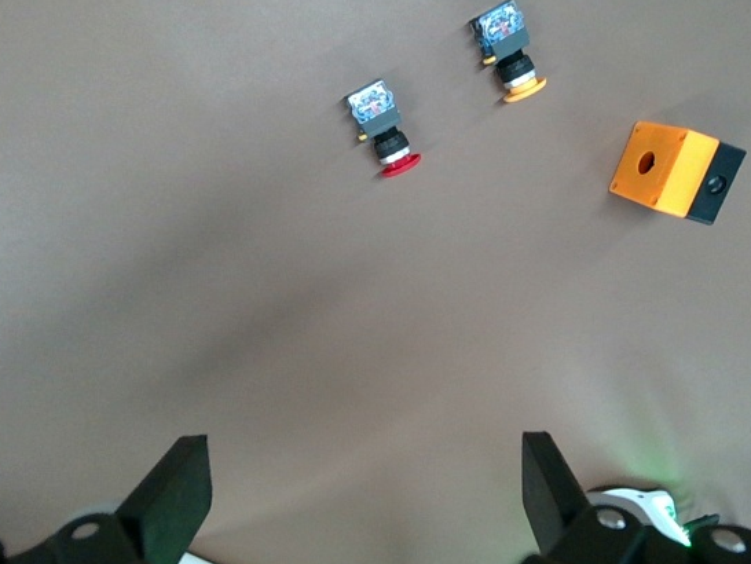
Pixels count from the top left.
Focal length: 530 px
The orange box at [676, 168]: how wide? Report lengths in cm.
9.7cm or so.

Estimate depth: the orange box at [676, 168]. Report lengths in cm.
Looks like 45.1cm.

